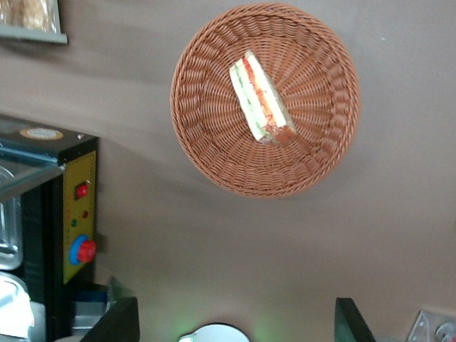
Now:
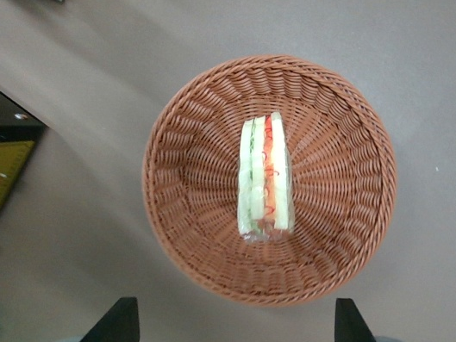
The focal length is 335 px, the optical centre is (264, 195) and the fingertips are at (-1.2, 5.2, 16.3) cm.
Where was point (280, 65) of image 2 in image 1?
[235, 15]
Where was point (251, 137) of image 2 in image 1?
[238, 77]
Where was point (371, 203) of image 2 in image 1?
[342, 86]
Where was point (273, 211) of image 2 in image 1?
[272, 116]
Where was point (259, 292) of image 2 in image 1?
[291, 184]
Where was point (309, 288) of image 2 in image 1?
[324, 165]
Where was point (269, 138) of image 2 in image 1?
[250, 71]
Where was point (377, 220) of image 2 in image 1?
[350, 96]
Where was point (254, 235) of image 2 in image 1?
[267, 138]
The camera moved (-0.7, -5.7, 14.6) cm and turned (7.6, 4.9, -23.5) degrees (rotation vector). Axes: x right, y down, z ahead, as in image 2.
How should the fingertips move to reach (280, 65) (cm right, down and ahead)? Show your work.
In image 1: (235, 15)
Lens distortion: small
With the camera's turn undone = (235, 15) rotated by (-7.6, -4.9, 23.5) degrees = (271, 65)
Parallax in x = 271 - 280 = -9 px, too small to triangulate
Depth ≈ 35.2 cm
Right of the camera = (x - centre x) · depth / focal length = (280 - 264) · 35.2 / 335 = 1.7 cm
Down from the camera = (y - centre y) · depth / focal length = (65 - 195) · 35.2 / 335 = -13.7 cm
Offset = (right, down, depth) - fingertips = (1.7, -13.7, 35.2) - (-1.2, 5.2, 16.3) = (2.9, -18.9, 18.9) cm
Is that point where the fingertips would close? no
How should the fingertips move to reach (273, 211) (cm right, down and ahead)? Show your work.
In image 1: (272, 116)
Lens distortion: small
With the camera's turn undone = (272, 116) rotated by (-7.6, -4.9, 23.5) degrees = (265, 164)
Parallax in y = 164 - 211 = -47 px
Pixels from centre = 164 - 195 = -31 px
Depth = (focal length · move down - pixels from centre · move ahead) / parallax = (335 · (-5.7) - (-31) · 14.6) / (-47) = (-1909.5 - (-452.6)) / (-47) = -1456.9 / (-47) = 31.0 cm
Right of the camera = (x - centre x) · depth / focal length = (273 - 264) · 31.0 / 335 = 0.8 cm
Down from the camera = (y - centre y) · depth / focal length = (211 - 195) · 31.0 / 335 = 1.5 cm
Offset = (right, down, depth) - fingertips = (0.8, 1.5, 31.0) - (-1.2, 5.2, 16.3) = (2.0, -3.7, 14.7) cm
Is that point where the fingertips would close? no
